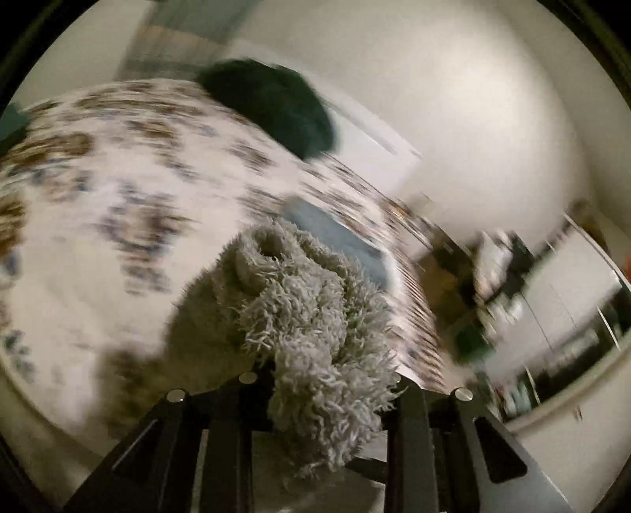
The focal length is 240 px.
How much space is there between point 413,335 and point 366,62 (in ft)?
6.050

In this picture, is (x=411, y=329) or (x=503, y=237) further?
(x=503, y=237)

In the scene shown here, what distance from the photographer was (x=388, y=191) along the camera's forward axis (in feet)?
6.214

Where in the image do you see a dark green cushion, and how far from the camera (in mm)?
(272, 102), 1060 mm

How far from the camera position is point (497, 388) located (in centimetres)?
182.9

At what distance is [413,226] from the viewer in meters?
1.925

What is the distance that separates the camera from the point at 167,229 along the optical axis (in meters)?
0.407

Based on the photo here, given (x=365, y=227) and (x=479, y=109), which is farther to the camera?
(x=479, y=109)

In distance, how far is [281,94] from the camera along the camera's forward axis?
3.569ft

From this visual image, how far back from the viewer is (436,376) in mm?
619

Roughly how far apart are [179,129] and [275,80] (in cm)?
75.9

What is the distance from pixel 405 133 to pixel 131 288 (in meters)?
1.998

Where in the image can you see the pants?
[307,316]

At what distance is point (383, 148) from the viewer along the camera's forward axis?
170.0 cm

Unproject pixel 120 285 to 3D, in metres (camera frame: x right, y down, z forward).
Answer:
(-0.306, 0.028, 0.286)

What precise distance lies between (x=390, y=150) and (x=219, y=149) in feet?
4.750

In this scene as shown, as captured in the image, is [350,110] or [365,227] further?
[350,110]

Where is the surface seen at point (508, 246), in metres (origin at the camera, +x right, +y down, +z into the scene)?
(1.620, -0.183, 1.586)

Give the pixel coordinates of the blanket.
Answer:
(98, 221)

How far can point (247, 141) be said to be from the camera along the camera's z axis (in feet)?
2.957

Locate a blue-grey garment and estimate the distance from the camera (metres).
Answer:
(339, 237), 0.622 metres
